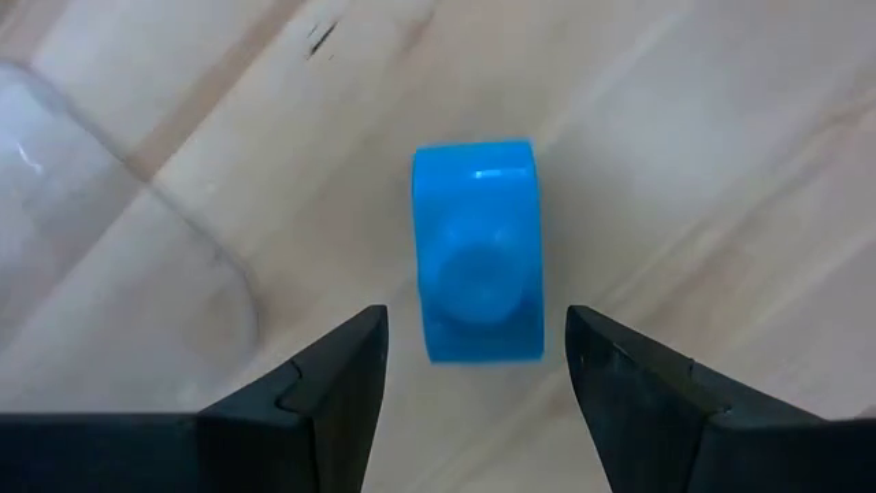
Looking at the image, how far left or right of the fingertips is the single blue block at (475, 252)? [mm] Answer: left: 3
